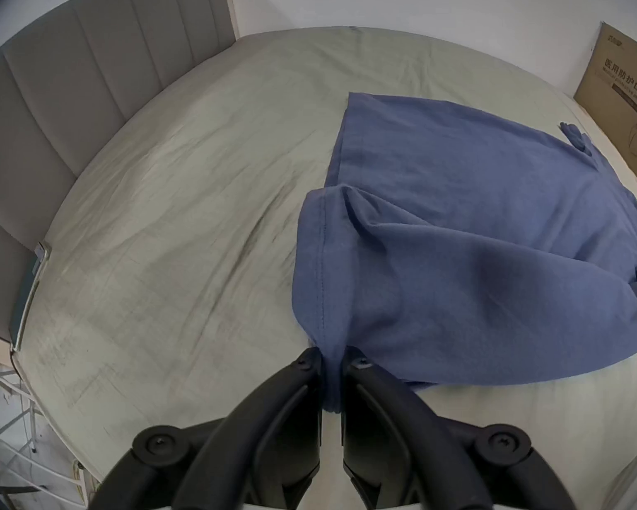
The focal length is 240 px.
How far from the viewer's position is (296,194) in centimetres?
18.6

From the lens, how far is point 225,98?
296mm

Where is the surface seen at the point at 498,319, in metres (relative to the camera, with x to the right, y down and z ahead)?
(0.116, 0.043, 0.120)

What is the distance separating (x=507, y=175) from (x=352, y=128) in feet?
0.57

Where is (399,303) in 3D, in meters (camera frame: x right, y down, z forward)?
(0.048, 0.029, 0.134)

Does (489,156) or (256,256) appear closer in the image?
(256,256)

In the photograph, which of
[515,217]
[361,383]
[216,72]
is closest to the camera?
[361,383]

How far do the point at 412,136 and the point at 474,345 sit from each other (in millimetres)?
204

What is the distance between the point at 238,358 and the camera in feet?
0.42

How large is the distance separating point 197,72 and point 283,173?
0.52 meters

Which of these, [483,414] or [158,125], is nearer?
[483,414]

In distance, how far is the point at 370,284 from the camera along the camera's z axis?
5.39 inches

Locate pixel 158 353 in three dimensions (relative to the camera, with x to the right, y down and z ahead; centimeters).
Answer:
(-11.3, 6.8, 13.1)

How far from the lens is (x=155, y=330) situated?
0.457ft

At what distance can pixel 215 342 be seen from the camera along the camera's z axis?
0.13m

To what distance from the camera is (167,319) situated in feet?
0.47

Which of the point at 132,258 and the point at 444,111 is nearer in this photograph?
the point at 132,258

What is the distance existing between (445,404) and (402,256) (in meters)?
0.10

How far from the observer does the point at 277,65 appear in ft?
1.16

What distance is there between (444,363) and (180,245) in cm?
20.9

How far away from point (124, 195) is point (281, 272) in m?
0.23

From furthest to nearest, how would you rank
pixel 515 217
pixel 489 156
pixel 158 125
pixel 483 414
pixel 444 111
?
pixel 158 125
pixel 444 111
pixel 489 156
pixel 515 217
pixel 483 414

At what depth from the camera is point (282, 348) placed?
13.1 centimetres
